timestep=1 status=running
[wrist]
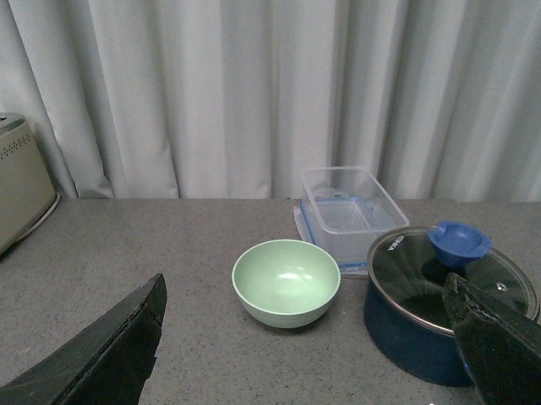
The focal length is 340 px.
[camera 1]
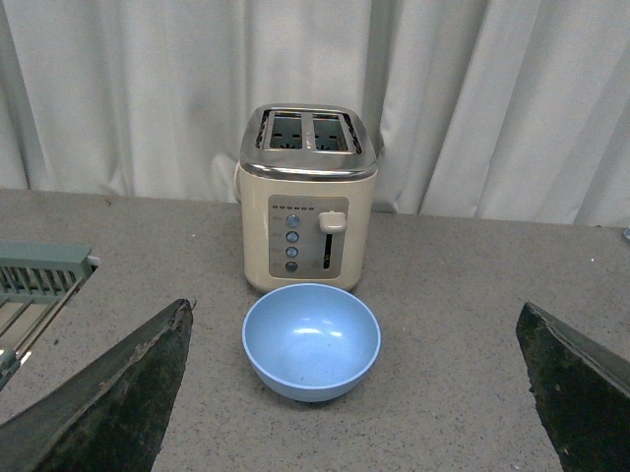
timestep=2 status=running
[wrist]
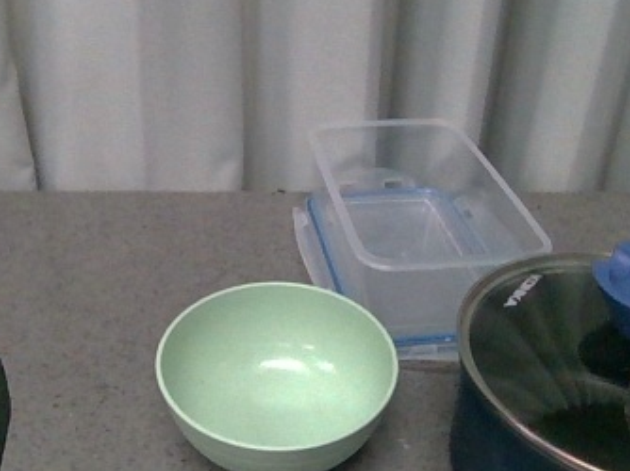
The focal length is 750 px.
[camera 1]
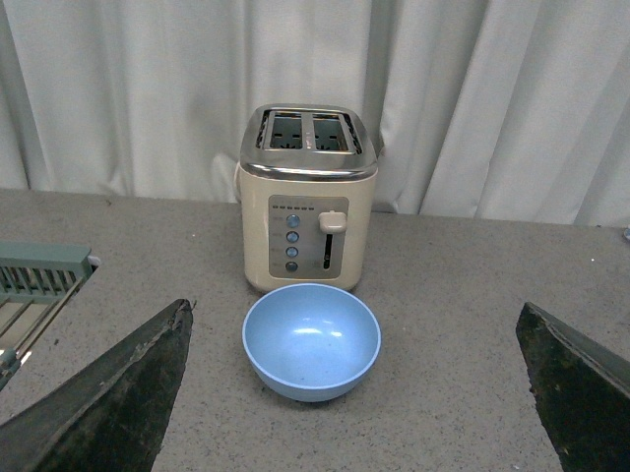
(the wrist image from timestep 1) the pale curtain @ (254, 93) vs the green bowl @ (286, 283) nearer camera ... the green bowl
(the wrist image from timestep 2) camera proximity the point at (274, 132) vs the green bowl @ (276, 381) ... the green bowl @ (276, 381)
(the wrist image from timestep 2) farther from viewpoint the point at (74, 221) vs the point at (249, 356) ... the point at (74, 221)
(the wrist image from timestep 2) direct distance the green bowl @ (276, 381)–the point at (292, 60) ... 29.4 centimetres
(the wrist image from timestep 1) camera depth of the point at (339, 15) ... 53.1 centimetres
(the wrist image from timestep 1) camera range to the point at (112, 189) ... 69.9 centimetres
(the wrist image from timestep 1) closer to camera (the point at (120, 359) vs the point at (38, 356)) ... the point at (120, 359)
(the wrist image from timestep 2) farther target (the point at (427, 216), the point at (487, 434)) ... the point at (427, 216)
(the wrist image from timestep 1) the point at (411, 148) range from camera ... 66.3 centimetres
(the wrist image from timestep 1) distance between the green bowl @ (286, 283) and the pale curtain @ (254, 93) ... 33.4 centimetres
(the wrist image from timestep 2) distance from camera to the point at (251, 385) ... 46.8 centimetres
